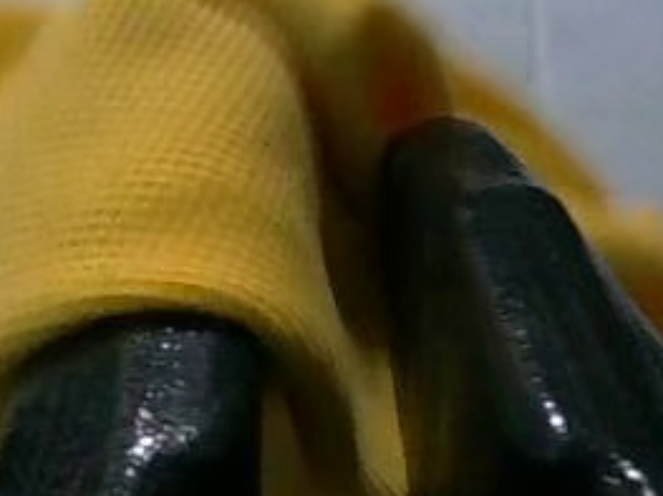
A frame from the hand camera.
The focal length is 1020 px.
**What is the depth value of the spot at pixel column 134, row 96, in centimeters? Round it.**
~7 centimeters

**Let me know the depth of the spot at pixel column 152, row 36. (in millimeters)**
~78 millimeters

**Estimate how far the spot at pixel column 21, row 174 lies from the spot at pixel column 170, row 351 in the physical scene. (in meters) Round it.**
~0.02 meters

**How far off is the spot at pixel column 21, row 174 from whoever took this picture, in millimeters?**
~73 millimeters

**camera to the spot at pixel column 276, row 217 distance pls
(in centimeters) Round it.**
~7 centimeters

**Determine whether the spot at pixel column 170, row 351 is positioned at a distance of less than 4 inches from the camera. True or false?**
true

